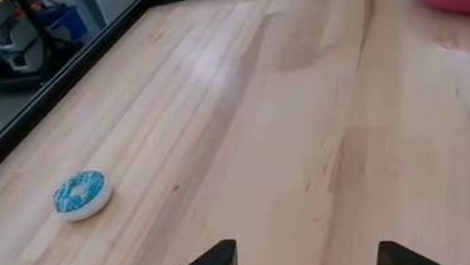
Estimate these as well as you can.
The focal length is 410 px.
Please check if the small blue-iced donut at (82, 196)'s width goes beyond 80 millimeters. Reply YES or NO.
NO
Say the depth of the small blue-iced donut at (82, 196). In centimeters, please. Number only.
33.3
